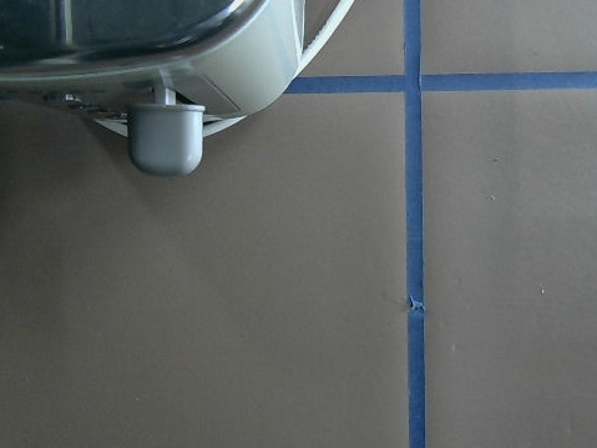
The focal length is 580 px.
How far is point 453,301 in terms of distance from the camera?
0.351m

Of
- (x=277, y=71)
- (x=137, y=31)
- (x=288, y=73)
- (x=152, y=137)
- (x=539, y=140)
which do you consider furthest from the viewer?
(x=539, y=140)

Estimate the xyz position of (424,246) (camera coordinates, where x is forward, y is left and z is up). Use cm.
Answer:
(34.9, -7.6, -1.4)

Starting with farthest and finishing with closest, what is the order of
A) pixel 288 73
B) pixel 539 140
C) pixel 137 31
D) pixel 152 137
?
pixel 539 140
pixel 288 73
pixel 152 137
pixel 137 31

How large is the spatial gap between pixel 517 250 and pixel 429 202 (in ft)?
0.200

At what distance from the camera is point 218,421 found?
0.360 metres

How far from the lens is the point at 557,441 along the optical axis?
35.5 cm

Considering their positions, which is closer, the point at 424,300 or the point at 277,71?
the point at 277,71

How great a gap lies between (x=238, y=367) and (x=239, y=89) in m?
0.184

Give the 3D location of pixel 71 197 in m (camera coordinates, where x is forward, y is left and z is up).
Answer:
(0.353, 0.137, 0.016)

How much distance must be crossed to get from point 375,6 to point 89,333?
0.859 feet

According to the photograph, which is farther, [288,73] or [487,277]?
[487,277]

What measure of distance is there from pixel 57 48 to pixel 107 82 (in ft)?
0.085

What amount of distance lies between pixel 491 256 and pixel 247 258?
0.485ft

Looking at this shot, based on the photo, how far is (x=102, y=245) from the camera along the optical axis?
355 mm

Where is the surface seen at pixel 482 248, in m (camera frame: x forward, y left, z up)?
(0.348, -0.112, -0.015)

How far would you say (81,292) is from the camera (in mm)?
357

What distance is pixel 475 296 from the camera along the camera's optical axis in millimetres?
351

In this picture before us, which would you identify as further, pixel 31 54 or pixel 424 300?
pixel 424 300

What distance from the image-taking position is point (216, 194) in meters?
0.351

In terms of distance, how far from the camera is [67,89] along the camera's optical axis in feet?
0.654

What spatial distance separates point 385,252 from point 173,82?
18.7cm

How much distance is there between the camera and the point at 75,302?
358mm
